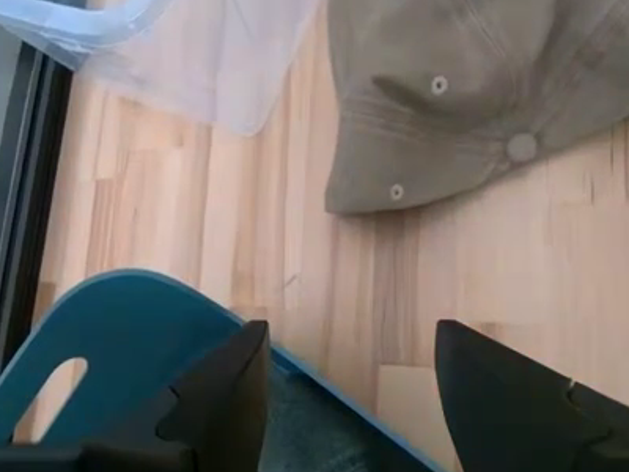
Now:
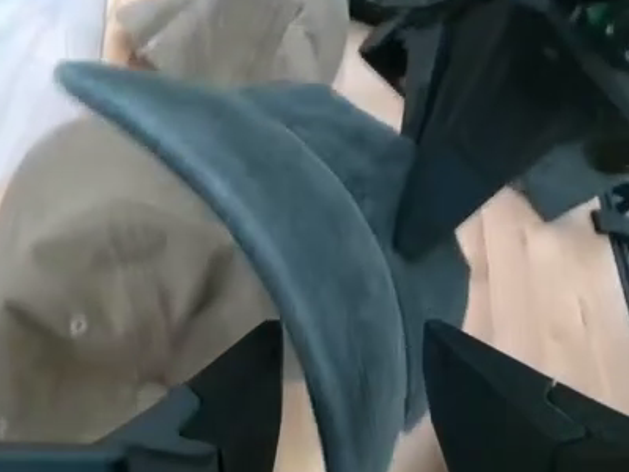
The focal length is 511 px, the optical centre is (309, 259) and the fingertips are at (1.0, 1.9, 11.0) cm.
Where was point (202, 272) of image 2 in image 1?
out of view
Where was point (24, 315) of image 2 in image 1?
[391, 86]
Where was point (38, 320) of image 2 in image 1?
[404, 87]
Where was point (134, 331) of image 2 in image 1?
[490, 80]
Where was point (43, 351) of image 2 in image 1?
[415, 119]
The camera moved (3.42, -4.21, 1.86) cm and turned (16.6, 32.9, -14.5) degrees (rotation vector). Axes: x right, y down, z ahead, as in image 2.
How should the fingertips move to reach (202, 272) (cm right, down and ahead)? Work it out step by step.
Match in image 1: out of view, so can't triangulate
Estimated depth ≈ 26.8 cm
Right of the camera = (x - centre x) × depth / focal length = (202 - 309) × 26.8 / 511 = -5.6 cm
Down from the camera = (y - centre y) × depth / focal length = (272 - 259) × 26.8 / 511 = 0.7 cm
Offset = (right, down, depth) - fingertips = (-5.6, 0.7, 26.8) - (1.0, 1.9, 11.0) = (-6.6, -1.2, 15.8) cm
If I closed now, would that point be between the fingertips? no
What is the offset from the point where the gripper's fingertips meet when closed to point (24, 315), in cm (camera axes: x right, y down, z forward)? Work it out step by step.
Match in image 1: (391, 86)
Lens distortion: small
With the camera's turn undone = (391, 86) rotated by (-16.6, -32.9, 14.5) degrees = (112, 225)
Disparity in y = 225 - 315 = -90 px
Pixels from centre = 225 - 259 = -34 px
Depth = (focal length × move down - pixels from centre × move ahead) / disparity = (511 × (-4.21) - (-34) × 1.86) / (-90) = (-2151.31 - (-63.24)) / (-90) = -2088.07 / (-90) = 23.2 cm
Right of the camera ≈ -13.1 cm
Down from the camera ≈ 2.6 cm
Offset = (right, down, depth) - fingertips = (-13.1, 2.6, 23.2) - (1.0, 1.9, 11.0) = (-14.1, 0.7, 12.2) cm
If I closed now, would that point be between the fingertips? no
